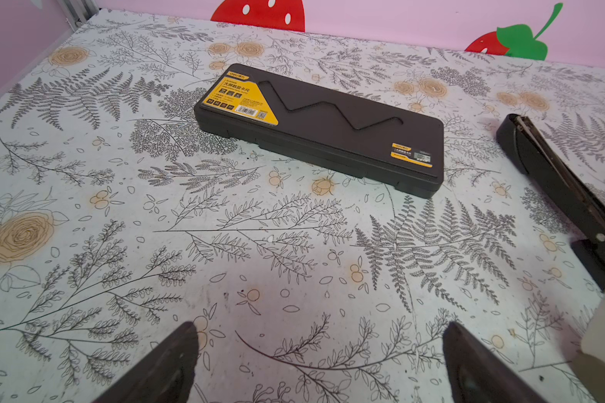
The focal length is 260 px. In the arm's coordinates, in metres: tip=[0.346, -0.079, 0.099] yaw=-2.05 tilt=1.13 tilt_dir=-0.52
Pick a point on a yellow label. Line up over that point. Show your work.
Yellow label: pixel (242, 99)
Where the gripper would land: (307, 366)
Gap right in the picture ≈ -0.073 m
Gap up in the picture ≈ 0.212 m
Picture right, in the arm's axes = (cos(yaw), sin(yaw)) = (cos(-2.05), sin(-2.05)) = (-0.461, -0.887)
Picture up, in the arm's axes = (-sin(yaw), cos(yaw)) = (0.887, -0.461)
Move = gap right × picture right + gap up × picture up = -0.073 × (-0.461, -0.887) + 0.212 × (0.887, -0.461) = (0.222, -0.033) m
Target = tip + move = (0.346, -0.079) + (0.222, -0.033) = (0.568, -0.112) m
Distance to move = √(0.222² + (-0.033)²) = 0.224 m
Lined up to begin with (within 0.02 m)? 0.224 ≥ 0.02, so no
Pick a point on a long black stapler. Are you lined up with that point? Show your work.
Long black stapler: pixel (556, 185)
Where the gripper would land: (307, 366)
Gap right in the picture ≈ 0.235 m
Gap up in the picture ≈ 0.134 m
Picture right, in the arm's axes = (cos(yaw), sin(yaw)) = (cos(-2.05), sin(-2.05)) = (-0.461, -0.887)
Picture up, in the arm's axes = (-sin(yaw), cos(yaw)) = (0.887, -0.461)
Move = gap right × picture right + gap up × picture up = 0.235 × (-0.461, -0.887) + 0.134 × (0.887, -0.461) = (0.011, -0.270) m
Target = tip + move = (0.346, -0.079) + (0.011, -0.270) = (0.357, -0.349) m
Distance to move = √(0.011² + (-0.270)²) = 0.270 m
Lined up (within 0.02 m)? 0.270 ≥ 0.02, so no
